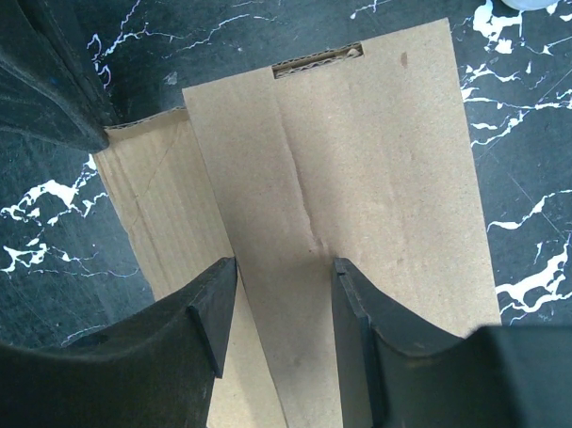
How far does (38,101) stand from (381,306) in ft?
0.382

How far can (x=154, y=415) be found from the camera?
0.066 metres

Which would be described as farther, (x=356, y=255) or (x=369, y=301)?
(x=356, y=255)

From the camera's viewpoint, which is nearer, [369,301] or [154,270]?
[369,301]

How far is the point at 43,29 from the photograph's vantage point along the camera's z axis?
0.363 ft

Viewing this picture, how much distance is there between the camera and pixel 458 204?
14.3 centimetres

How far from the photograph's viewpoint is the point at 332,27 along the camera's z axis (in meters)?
0.178

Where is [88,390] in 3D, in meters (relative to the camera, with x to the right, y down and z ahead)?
(-0.023, 0.021, 0.049)

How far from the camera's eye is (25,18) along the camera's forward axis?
0.101m

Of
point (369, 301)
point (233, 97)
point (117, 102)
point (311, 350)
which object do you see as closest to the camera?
point (369, 301)

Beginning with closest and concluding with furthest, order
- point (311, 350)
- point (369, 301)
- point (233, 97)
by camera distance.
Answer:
point (369, 301) < point (233, 97) < point (311, 350)

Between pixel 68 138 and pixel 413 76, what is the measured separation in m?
0.123

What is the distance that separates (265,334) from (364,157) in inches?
2.91

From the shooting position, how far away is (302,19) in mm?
177

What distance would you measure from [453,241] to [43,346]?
198mm

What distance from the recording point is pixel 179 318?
8.8cm

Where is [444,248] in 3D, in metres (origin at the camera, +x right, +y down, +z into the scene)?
(0.058, 0.013, 0.147)

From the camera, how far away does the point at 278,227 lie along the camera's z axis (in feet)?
0.473

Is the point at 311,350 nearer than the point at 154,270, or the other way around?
the point at 311,350

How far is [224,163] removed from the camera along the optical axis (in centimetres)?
13.8

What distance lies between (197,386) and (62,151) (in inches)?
5.58

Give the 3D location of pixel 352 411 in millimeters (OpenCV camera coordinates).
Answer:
(15, 43, 88)

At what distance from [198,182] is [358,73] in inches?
3.45
